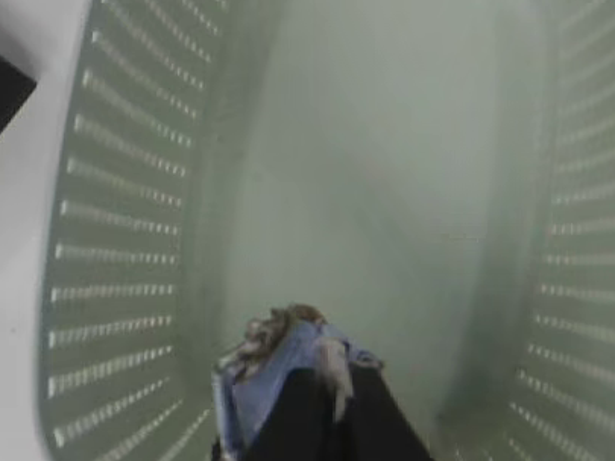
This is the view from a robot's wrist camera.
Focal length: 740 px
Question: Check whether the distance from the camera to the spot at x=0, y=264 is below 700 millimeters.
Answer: yes

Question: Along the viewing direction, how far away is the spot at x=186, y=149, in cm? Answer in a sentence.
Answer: Along the camera's viewing axis, the spot at x=186, y=149 is 26.5 centimeters out.

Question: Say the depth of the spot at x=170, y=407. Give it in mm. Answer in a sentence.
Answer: From the lens, the spot at x=170, y=407 is about 246 millimeters away.

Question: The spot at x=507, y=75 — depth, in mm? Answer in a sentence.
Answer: Seen from the camera, the spot at x=507, y=75 lies at a depth of 274 millimeters.

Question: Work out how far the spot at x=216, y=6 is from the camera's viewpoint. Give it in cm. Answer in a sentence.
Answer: Relative to the camera, the spot at x=216, y=6 sits at a depth of 26.7 centimeters.

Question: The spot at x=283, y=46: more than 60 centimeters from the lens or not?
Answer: no

